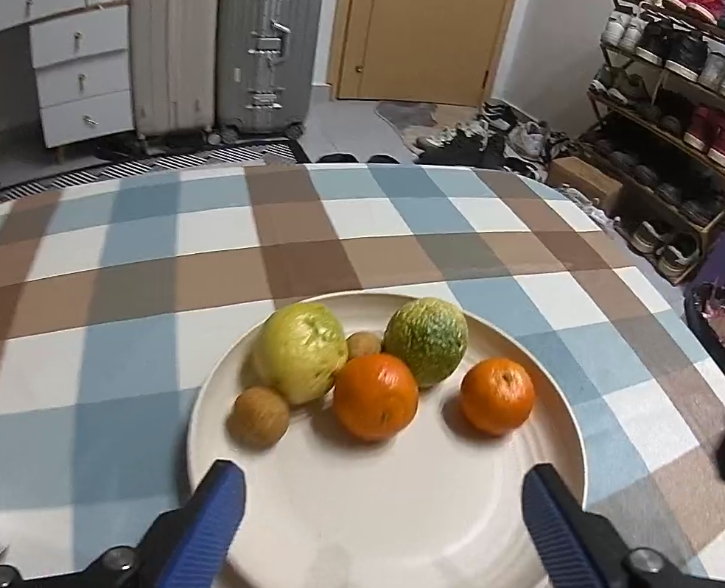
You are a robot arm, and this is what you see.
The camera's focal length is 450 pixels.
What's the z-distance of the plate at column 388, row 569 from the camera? Approx. 173 mm
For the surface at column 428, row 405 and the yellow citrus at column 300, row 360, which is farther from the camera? The surface at column 428, row 405
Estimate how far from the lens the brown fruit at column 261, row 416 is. Approx. 201 mm
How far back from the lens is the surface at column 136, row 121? Approx. 1409 mm
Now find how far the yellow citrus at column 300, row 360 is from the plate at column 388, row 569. Approx. 106 mm
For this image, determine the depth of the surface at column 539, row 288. Approx. 354 mm
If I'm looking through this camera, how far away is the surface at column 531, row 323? Approx. 318 mm
